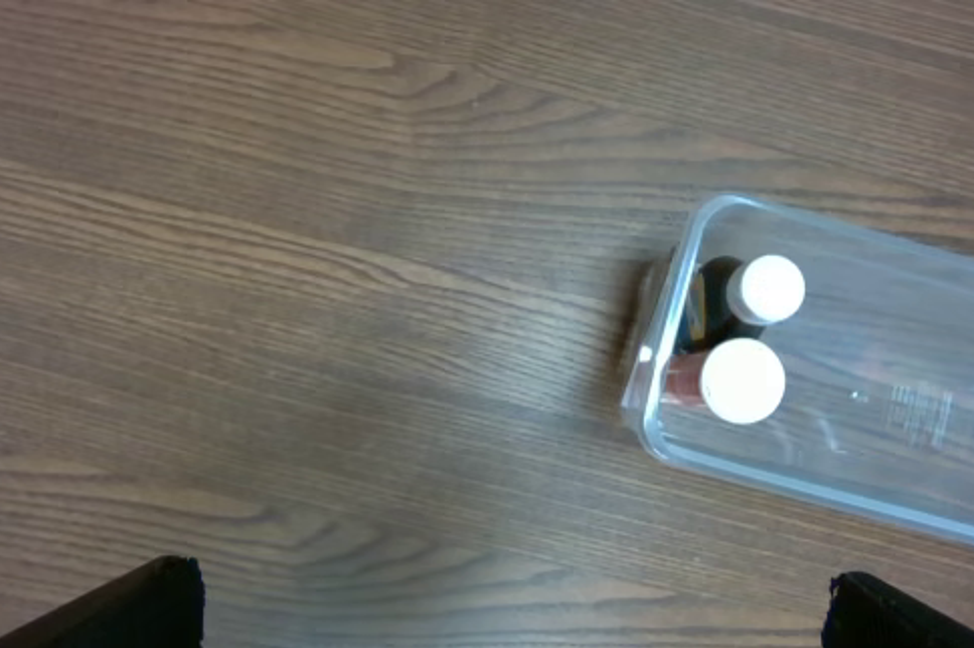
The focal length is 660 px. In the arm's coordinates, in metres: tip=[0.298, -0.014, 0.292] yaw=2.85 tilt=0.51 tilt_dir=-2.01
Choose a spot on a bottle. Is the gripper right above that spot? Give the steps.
Bottle: pixel (743, 292)
Spot straight below the gripper: (467, 444)
Gap right in the image ≈ 0.119 m
Gap up in the image ≈ 0.076 m
Image right, in the arm's axes = (cos(yaw), sin(yaw)) = (cos(2.85), sin(2.85)) = (-0.958, 0.287)
Image up, in the arm's axes = (-sin(yaw), cos(yaw)) = (-0.287, -0.958)
Move = gap right × image right + gap up × image up = 0.119 × (-0.958, 0.287) + 0.076 × (-0.287, -0.958) = (-0.136, -0.039) m
Goal = tip + move = (0.298, -0.014) + (-0.136, -0.039) = (0.162, -0.053) m
Distance to move = √((-0.136)² + (-0.039)²) = 0.141 m
Lined up (within 0.02 m)? 0.141 ≥ 0.02, so no
